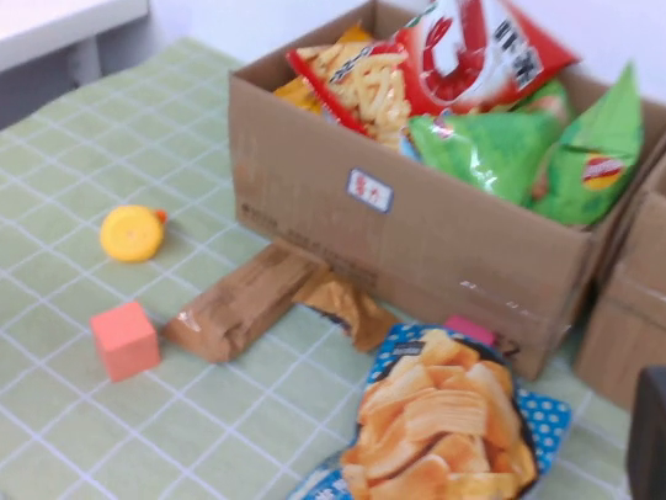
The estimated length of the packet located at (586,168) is one hundred eight millimetres.
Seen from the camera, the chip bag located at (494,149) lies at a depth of five hundred thirty-eight millimetres.
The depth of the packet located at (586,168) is four hundred seventy-two millimetres.
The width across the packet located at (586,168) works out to fifty millimetres.
